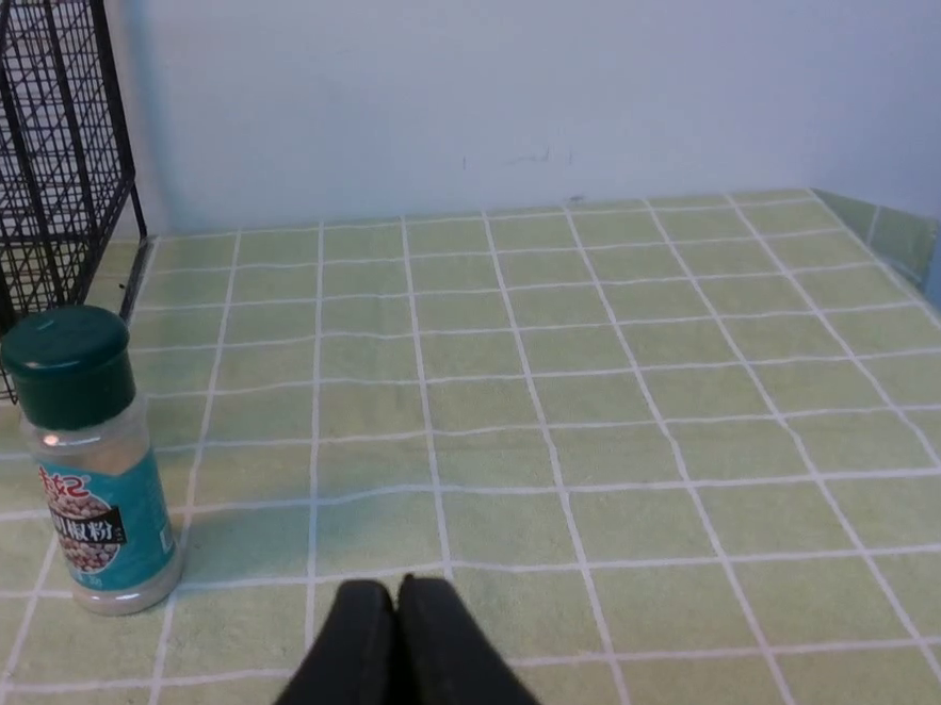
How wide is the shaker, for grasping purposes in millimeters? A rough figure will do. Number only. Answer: 35
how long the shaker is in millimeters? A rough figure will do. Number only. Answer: 107
